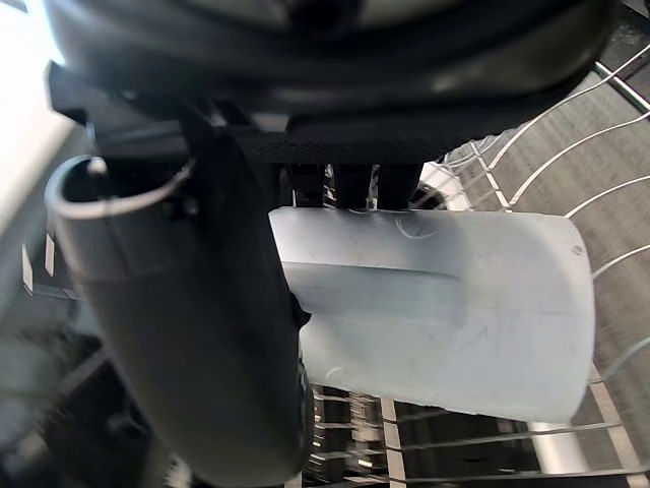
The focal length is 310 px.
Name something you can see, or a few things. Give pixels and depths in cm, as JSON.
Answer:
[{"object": "cup", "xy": [437, 310], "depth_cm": 9.5}]

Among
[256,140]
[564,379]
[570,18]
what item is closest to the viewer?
[570,18]

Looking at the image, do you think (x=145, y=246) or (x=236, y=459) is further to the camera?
(x=236, y=459)

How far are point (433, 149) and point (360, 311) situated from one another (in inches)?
1.97

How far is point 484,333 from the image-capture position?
3.55 inches

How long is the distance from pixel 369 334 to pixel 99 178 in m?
0.078

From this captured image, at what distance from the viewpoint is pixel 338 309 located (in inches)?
3.66

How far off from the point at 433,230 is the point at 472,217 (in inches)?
0.60

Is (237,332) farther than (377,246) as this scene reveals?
No

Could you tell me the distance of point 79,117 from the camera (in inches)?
1.92

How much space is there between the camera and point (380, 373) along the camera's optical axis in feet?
0.328

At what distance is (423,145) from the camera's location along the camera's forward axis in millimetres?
67

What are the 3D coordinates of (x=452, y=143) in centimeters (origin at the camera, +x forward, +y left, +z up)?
(6.5, -2.6, 2.2)

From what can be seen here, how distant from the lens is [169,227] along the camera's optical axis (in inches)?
1.77

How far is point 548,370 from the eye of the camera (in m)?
0.087

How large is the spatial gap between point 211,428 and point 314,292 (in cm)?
4.3

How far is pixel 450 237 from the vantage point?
0.105 meters

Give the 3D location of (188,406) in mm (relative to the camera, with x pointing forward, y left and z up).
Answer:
(60, 27, -31)
